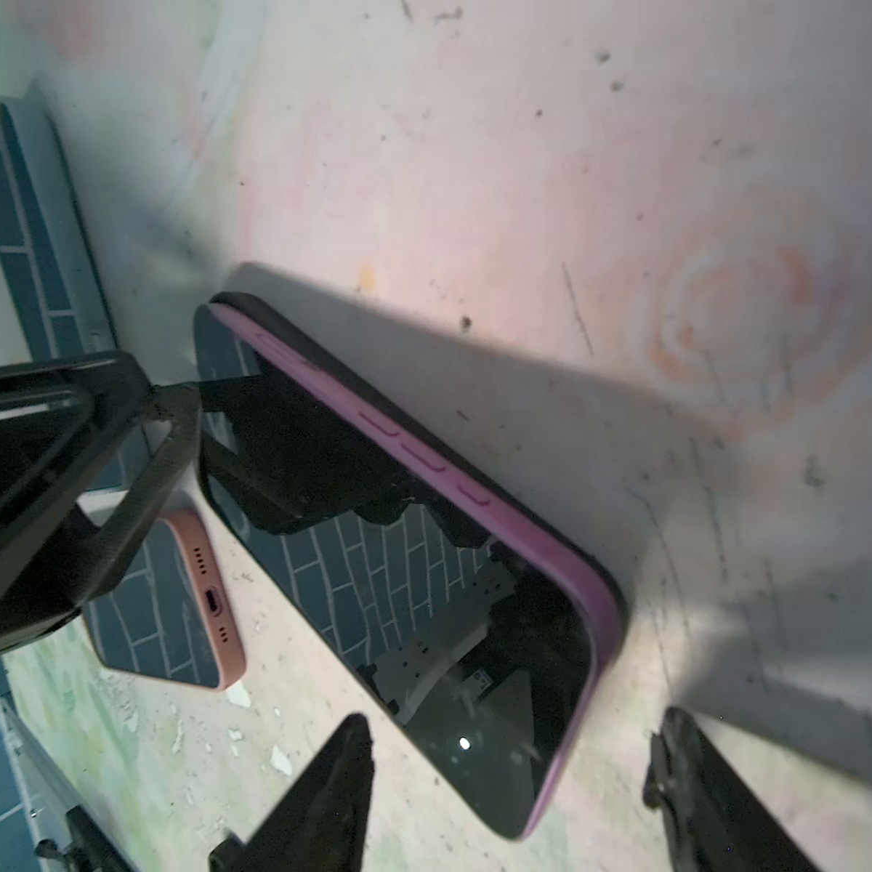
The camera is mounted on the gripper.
Prompt: What forward advance puts the fingertips level with the pink-edged phone located at (168, 604)?
[A] 35 cm [B] 10 cm [C] 19 cm
Response: B

Prompt: Does the pink-edged phone located at (168, 604) appear on the left or right relative to the tool tip?
[A] left [B] right
Response: A

